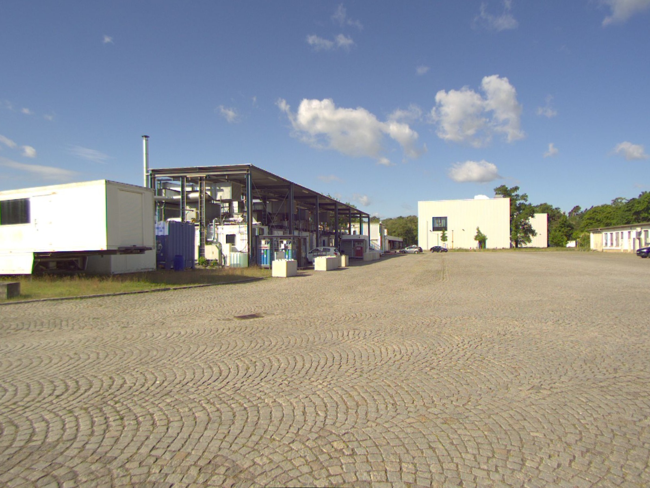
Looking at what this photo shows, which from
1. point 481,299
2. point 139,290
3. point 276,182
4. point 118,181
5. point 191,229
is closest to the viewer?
point 481,299

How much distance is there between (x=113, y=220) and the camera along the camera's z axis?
14490 millimetres

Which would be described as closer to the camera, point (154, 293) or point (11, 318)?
point (11, 318)

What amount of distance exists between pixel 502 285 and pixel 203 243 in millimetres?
20417

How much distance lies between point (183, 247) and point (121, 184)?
894cm

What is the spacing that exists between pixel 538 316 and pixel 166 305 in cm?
869

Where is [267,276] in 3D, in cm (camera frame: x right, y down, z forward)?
(-272, 145, 1871)

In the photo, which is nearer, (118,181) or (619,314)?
(619,314)

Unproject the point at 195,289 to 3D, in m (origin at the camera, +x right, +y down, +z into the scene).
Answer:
(-4.42, 1.49, 13.36)

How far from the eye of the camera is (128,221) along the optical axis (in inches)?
600

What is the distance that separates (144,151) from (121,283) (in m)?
18.3

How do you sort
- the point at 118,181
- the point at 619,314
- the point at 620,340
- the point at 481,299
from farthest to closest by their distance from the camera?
1. the point at 118,181
2. the point at 481,299
3. the point at 619,314
4. the point at 620,340

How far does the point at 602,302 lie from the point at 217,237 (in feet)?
77.0

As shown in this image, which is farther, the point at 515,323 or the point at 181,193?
the point at 181,193

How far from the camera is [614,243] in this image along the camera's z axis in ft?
225

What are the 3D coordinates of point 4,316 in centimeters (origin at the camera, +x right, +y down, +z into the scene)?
(-727, 157, 872)

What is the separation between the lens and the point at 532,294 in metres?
11.1

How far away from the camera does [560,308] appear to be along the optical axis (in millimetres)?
8771

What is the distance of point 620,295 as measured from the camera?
10.7 m

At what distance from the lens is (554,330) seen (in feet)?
22.7

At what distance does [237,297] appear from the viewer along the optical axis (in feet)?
38.4

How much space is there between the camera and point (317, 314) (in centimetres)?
870

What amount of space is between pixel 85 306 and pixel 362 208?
190 feet
